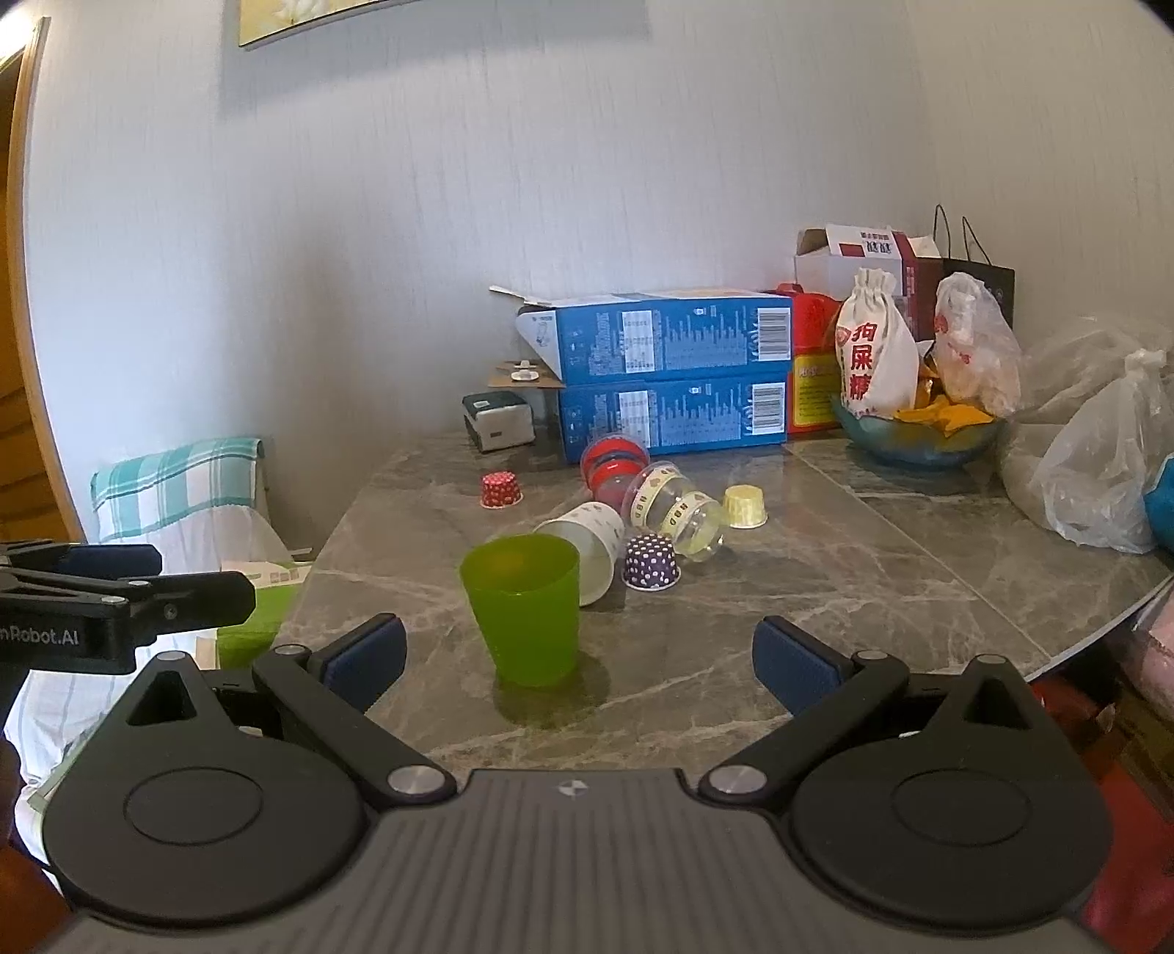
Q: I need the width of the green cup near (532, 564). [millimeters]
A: ~63 millimeters.
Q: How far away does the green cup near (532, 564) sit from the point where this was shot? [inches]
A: ~13.9 inches.
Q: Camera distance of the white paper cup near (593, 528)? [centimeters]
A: ~40.5 centimeters.
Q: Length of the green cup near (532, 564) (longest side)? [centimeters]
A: ~9.7 centimeters.
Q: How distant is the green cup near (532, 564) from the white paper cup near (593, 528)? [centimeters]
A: ~6.9 centimeters.
